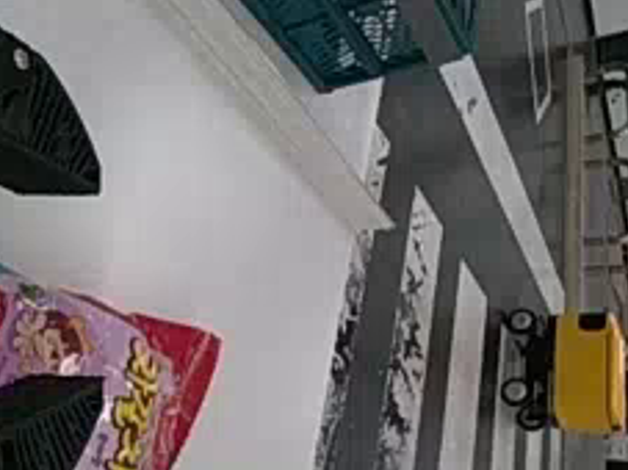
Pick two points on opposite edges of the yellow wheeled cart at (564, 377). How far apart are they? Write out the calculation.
Actual size ≈ 75.4 cm
Edges: (563, 425), (567, 312)
Size in the image = √((567 - 563)² + (425 - 312)²) = 113 px
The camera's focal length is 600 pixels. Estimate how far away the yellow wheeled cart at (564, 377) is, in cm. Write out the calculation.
Distance from the camera = focal length · actual size / size in the image = 600 · 75.4 / 113 = 400.4 cm
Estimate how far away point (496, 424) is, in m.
3.892
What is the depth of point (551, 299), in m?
5.804
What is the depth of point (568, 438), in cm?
601.8
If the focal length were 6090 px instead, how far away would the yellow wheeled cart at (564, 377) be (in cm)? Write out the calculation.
Distance from the camera = focal length · actual size / size in the image = 6090 · 75.4 / 113 = 4063.6 cm
